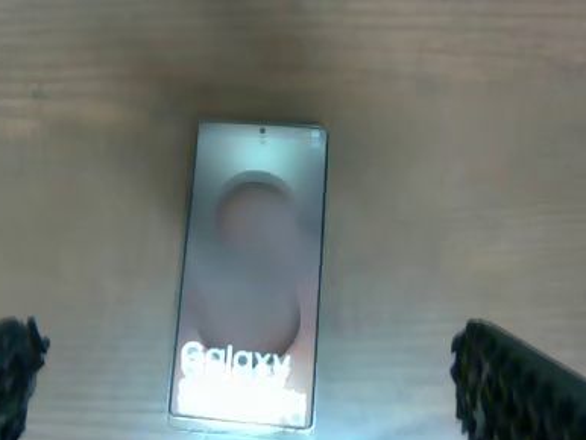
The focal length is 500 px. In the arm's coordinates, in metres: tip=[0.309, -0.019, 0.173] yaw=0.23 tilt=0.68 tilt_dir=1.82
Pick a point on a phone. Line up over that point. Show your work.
Phone: pixel (249, 266)
Spot straight below the gripper: (253, 308)
Offset right in the picture ≈ -0.002 m
Offset up in the picture ≈ 0.022 m
Picture right, in the arm's axes = (cos(yaw), sin(yaw)) = (cos(0.23), sin(0.23)) = (0.974, 0.228)
Picture up, in the arm's axes = (-sin(yaw), cos(yaw)) = (-0.228, 0.974)
Move = offset right × picture right + offset up × picture up = -0.002 × (0.974, 0.228) + 0.022 × (-0.228, 0.974) = (-0.007, 0.021) m
Goal = tip + move = (0.309, -0.019) + (-0.007, 0.021) = (0.302, 0.002) m
Length of the move = √((-0.007)² + 0.021²) = 0.022 m
Lined up before moving (within 0.02 m)? 0.022 ≥ 0.02, so no
